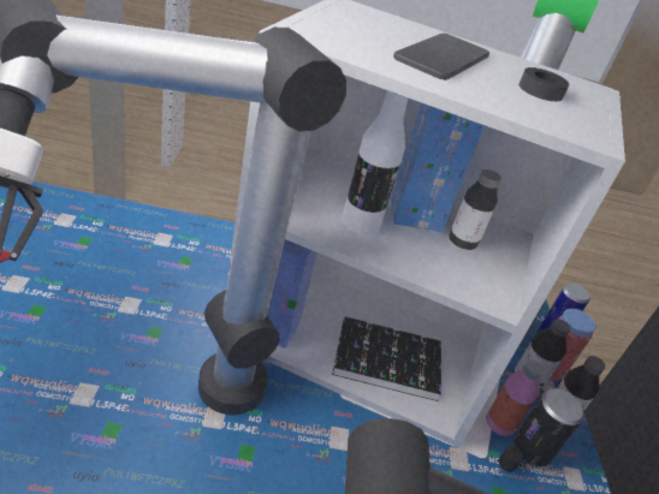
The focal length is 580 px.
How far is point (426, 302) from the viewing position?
3.626 feet

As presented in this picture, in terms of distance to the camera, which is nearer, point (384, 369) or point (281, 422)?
point (281, 422)

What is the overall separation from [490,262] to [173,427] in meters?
0.52

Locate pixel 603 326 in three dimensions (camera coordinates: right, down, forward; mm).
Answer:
(1170, 340, 2457)

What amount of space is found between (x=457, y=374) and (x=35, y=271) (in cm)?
76.7

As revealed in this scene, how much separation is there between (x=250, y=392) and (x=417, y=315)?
0.39 metres

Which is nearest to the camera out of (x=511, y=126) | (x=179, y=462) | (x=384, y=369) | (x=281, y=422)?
(x=511, y=126)

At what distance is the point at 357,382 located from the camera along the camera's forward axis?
0.97m

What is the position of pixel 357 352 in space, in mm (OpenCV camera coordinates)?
(49, 181, 997)

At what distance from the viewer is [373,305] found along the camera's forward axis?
1.12 m

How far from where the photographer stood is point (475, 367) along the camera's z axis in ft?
3.29

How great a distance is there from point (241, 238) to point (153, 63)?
228 millimetres

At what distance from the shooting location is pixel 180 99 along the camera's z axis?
2.67m

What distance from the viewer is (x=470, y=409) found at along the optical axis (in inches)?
34.28

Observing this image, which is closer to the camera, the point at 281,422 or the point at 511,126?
the point at 511,126

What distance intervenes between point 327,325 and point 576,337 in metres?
0.44

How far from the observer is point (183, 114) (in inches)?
109.71

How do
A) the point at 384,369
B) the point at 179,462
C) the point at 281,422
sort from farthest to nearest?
the point at 384,369 > the point at 281,422 > the point at 179,462

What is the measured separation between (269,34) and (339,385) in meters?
0.57

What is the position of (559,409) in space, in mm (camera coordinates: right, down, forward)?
(346, 244, 866)

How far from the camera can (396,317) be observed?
111.1 cm

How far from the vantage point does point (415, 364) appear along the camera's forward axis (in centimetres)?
100.1

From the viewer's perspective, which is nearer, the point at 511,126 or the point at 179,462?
the point at 511,126
